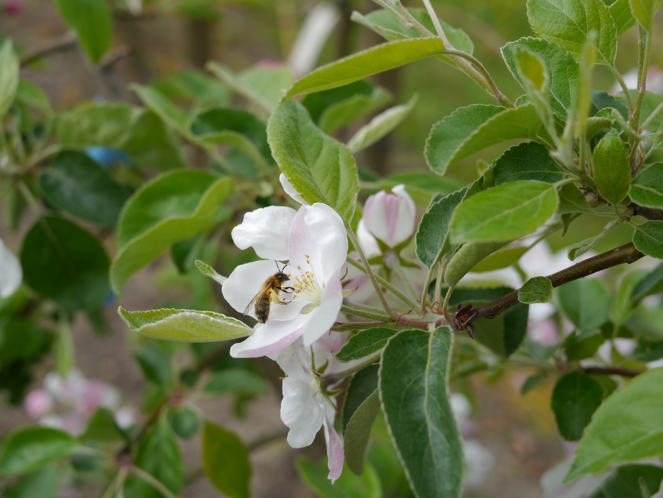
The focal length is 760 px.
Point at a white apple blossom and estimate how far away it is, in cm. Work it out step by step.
Position in the image: (302, 268)
Opposite edges: (268, 354), (307, 205)
Size in the image = √((307 - 268)² + (354 - 205)²) = 154 px
Real size ≈ 3.7 cm
Depth = focal length · real size / size in the image = 760 · 3.7 / 154 = 18.3 cm
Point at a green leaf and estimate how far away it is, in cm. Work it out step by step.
Position in the image: (364, 64)
Opposite edges: (281, 99), (440, 40)
Size in the image = √((440 - 281)² + (99 - 40)²) = 170 px
Real size ≈ 4.0 cm
Depth = focal length · real size / size in the image = 760 · 4.0 / 170 = 17.9 cm
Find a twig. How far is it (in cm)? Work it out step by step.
Position in the image: (567, 276)
Opposite edges: (469, 320), (636, 249)
Size in the image = √((636 - 469)² + (320 - 249)²) = 181 px
Real size ≈ 4.4 cm
Depth = focal length · real size / size in the image = 760 · 4.4 / 181 = 18.5 cm
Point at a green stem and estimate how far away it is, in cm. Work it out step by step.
Position in the image: (368, 272)
Opposite edges: (346, 227), (394, 319)
Size in the image = √((394 - 346)² + (319 - 227)²) = 104 px
Real size ≈ 2.6 cm
Depth = focal length · real size / size in the image = 760 · 2.6 / 104 = 19.0 cm
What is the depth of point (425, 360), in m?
0.170
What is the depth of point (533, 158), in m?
0.180
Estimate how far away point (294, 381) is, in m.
0.185
